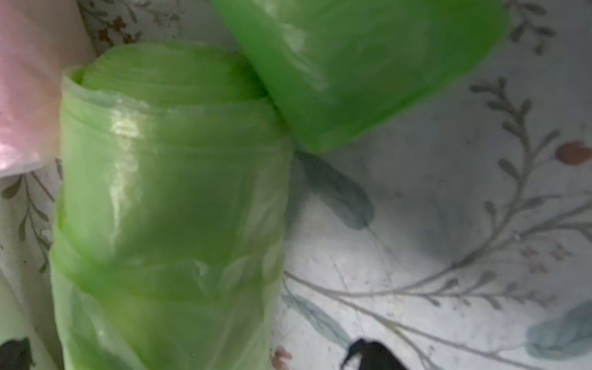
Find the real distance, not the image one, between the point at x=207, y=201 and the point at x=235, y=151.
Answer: Approx. 1.0cm
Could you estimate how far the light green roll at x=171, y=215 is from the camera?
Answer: Approx. 8.6cm
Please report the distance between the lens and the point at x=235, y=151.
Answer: Approx. 8.4cm
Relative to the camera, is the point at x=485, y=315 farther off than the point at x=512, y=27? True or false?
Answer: True
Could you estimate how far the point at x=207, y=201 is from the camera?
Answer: Approx. 8.6cm
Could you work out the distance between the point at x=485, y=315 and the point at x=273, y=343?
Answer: Approx. 5.8cm
